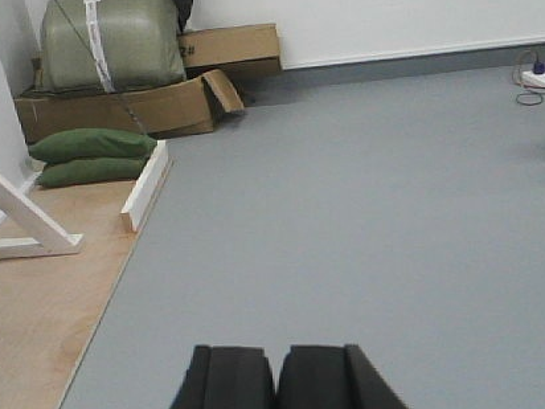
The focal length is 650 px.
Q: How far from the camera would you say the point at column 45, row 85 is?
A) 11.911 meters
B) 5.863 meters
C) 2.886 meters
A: C
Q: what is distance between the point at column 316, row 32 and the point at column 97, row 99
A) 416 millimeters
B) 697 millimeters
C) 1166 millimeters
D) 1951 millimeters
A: C
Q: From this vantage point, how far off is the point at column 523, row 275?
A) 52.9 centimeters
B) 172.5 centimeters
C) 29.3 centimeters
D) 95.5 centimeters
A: B
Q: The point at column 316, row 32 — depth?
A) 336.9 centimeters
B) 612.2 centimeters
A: A
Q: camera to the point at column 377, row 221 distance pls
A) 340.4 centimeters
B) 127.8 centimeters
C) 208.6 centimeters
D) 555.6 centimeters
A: C
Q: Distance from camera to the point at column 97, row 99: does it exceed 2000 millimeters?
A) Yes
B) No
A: A
